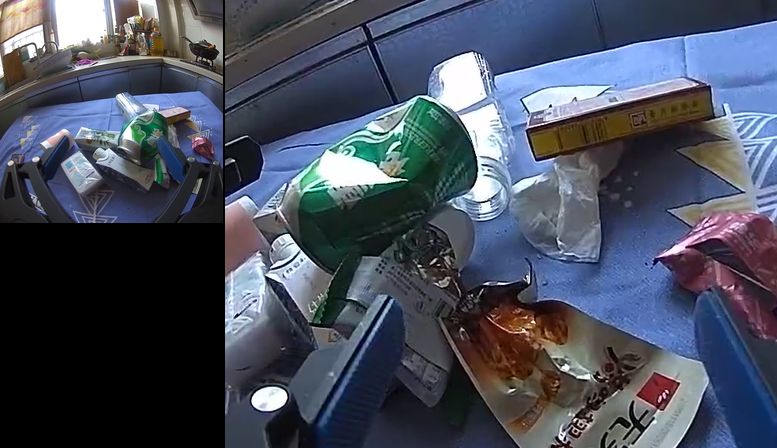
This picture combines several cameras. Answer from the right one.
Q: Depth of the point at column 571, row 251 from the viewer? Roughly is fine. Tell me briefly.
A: 27 cm from the camera.
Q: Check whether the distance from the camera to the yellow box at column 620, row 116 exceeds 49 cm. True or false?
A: false
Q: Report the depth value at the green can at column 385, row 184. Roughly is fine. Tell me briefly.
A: Approximately 24 cm.
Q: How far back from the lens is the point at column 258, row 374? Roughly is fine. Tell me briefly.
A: About 29 cm from the camera.
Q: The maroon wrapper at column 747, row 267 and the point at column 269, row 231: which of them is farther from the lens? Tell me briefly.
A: Looks like the point at column 269, row 231.
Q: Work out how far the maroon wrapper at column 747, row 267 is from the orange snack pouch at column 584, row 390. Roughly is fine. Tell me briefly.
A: Estimated: 9 cm.
